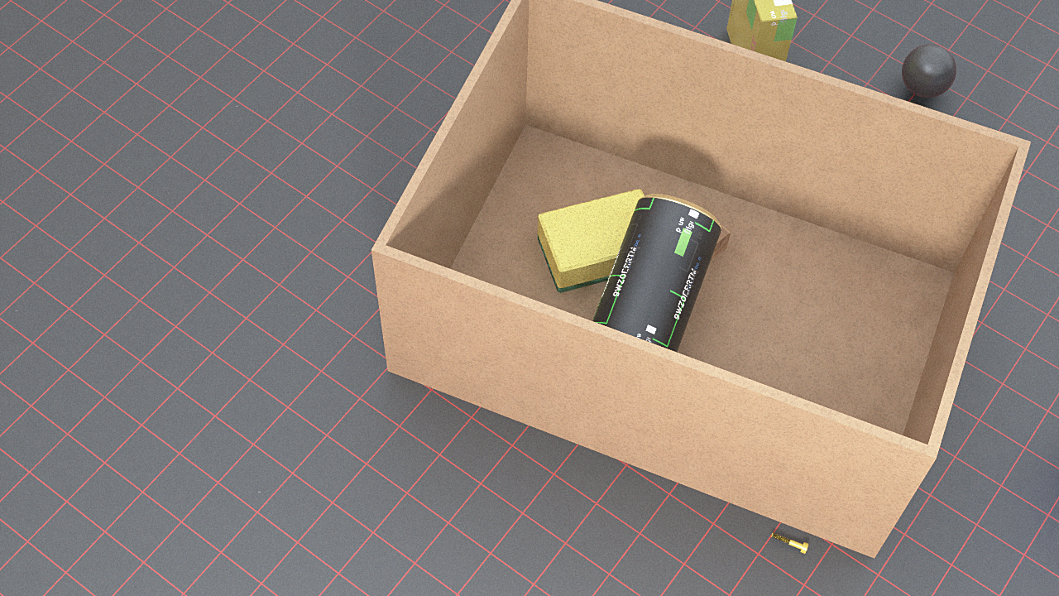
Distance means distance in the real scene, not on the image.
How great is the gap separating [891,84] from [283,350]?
1.843 ft

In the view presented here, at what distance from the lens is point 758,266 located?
116.1 centimetres

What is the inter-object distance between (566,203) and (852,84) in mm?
257

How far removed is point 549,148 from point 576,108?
1.94 inches

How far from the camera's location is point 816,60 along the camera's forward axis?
127.3 cm

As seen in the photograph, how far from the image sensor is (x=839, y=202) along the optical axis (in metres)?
1.15

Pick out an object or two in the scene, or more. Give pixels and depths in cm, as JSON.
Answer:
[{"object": "ball", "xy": [929, 70], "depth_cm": 121.9}, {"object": "box", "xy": [763, 26], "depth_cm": 118.4}]

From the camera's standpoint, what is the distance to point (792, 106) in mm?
1078

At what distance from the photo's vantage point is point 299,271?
3.788 ft

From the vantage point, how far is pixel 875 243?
1.17m

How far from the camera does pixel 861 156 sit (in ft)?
3.59

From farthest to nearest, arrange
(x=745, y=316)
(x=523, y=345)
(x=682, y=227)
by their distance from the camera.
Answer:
(x=745, y=316), (x=682, y=227), (x=523, y=345)

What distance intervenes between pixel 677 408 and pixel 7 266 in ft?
1.78

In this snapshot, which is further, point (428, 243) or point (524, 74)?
point (524, 74)

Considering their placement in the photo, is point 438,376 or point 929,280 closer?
point 438,376

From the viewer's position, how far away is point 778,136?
3.648 ft

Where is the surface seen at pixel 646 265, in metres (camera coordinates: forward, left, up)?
(1.061, -0.084, 0.024)

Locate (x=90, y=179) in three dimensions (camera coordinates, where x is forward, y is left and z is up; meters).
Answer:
(1.195, 0.356, 0.096)
